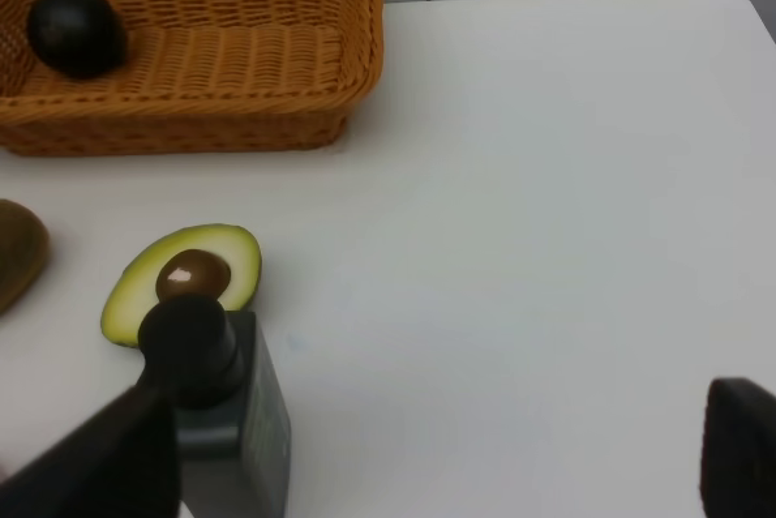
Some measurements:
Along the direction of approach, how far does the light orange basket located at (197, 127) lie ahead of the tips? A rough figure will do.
approximately 40 centimetres

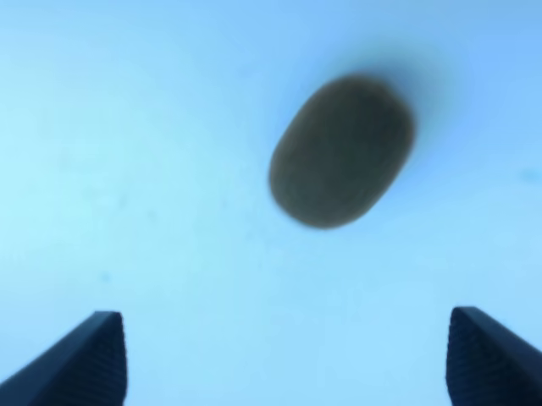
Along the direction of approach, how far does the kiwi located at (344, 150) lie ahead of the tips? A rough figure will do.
approximately 11 centimetres

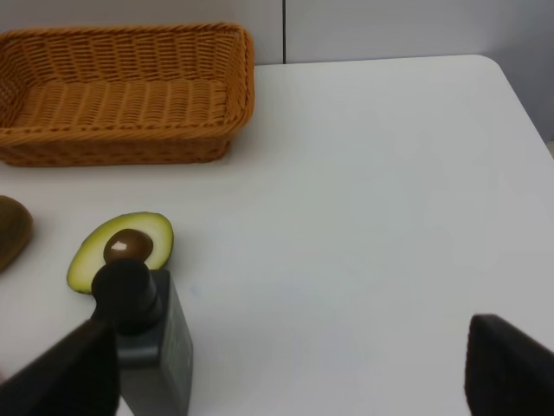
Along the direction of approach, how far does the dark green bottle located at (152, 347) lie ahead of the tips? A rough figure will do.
approximately 15 centimetres

